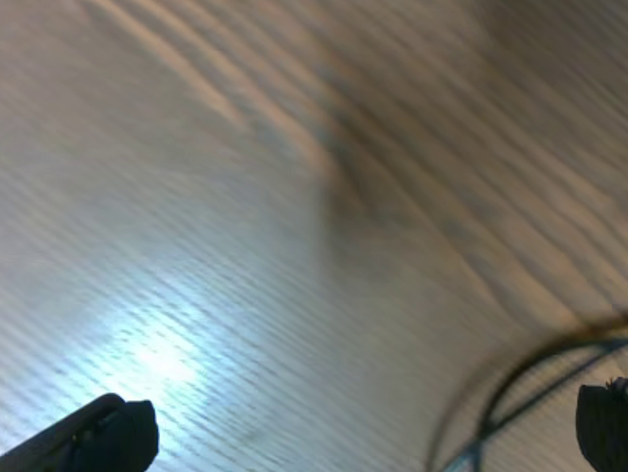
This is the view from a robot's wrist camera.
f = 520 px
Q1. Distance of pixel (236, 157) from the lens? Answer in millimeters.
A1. About 220mm.

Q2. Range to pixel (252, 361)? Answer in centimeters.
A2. Close to 22.5cm.

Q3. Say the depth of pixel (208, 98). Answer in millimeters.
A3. Its depth is about 219mm.

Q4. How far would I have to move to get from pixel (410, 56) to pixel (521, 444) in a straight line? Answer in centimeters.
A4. Somewhere around 18.1cm.

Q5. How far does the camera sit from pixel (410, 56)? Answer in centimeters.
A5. Pixel (410, 56) sits about 21.7cm away.

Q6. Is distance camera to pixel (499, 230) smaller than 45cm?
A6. yes

